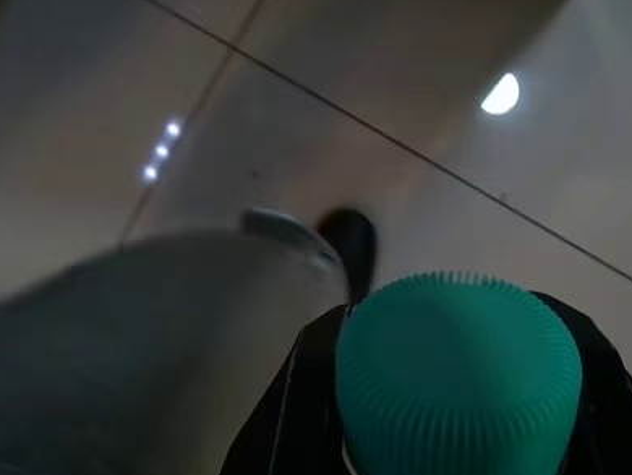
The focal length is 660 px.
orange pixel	Not in this picture.
the green-capped bottle located at (457, 394) observed depth (inches)	3
